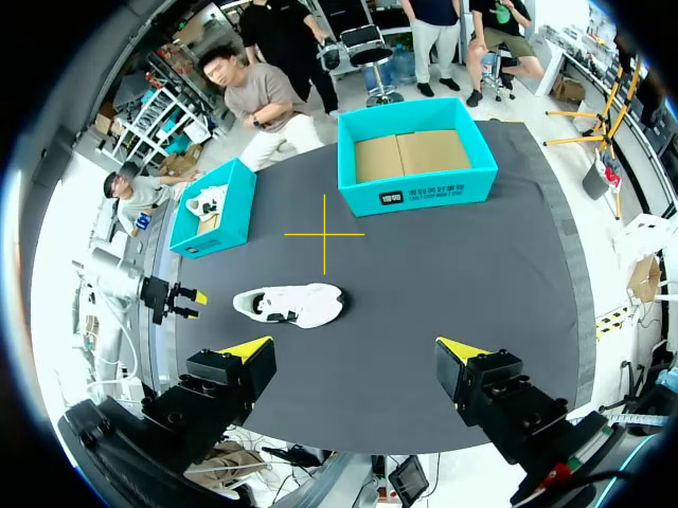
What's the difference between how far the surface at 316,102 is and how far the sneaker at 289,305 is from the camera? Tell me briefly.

Around 155.1 centimeters deeper.

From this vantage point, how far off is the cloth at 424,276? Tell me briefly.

Roughly 51.7 centimeters.

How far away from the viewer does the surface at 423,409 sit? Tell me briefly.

Looks like 42.8 centimeters.

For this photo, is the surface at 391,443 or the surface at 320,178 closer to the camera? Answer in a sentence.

It looks like the surface at 391,443 is nearer.

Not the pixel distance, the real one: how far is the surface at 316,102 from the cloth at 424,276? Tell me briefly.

250.9 centimeters or so.

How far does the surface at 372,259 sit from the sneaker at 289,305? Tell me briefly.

Roughly 23.6 centimeters.

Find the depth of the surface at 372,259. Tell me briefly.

56.5 centimeters or so.

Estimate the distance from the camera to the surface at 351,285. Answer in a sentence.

Its depth is about 56.3 centimeters.

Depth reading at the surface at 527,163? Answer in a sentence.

It's about 50.2 centimeters away.

